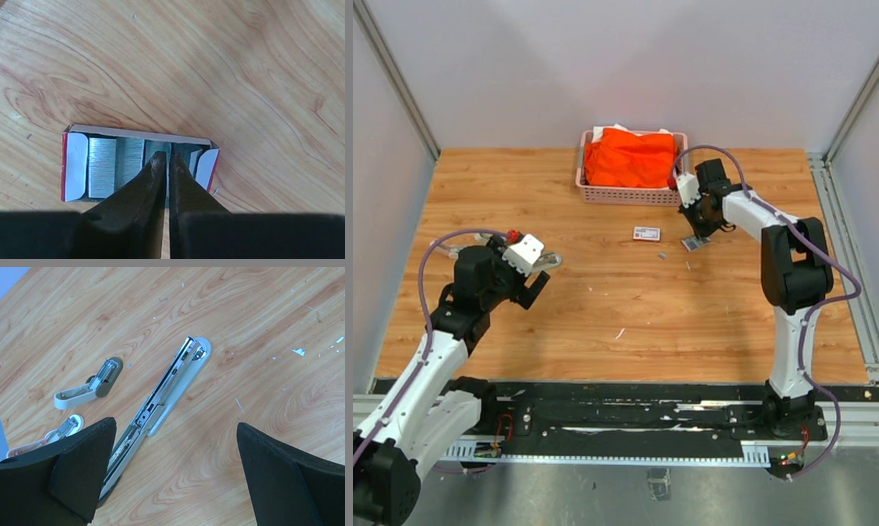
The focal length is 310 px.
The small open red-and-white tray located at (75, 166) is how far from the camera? ~147 mm
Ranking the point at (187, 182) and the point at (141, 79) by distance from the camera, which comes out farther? the point at (141, 79)
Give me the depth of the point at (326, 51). ~141 mm
